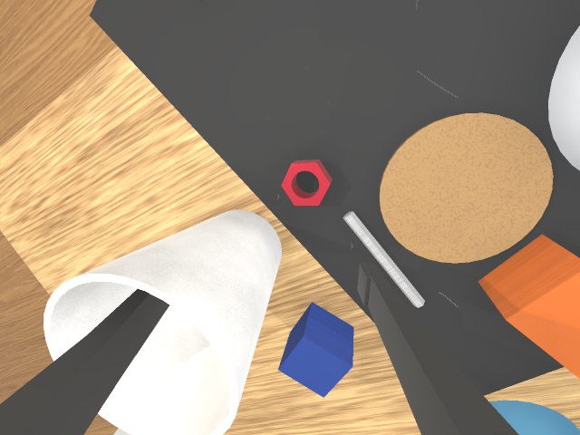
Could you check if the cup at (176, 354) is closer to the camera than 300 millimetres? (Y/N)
Y
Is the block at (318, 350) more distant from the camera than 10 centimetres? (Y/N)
Y
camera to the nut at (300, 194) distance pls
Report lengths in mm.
About 174 millimetres from the camera.
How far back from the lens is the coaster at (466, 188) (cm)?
Its depth is about 15.6 centimetres.
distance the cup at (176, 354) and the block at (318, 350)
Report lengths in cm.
About 8.4 centimetres.
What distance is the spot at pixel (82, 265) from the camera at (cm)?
Roughly 25.2 centimetres.
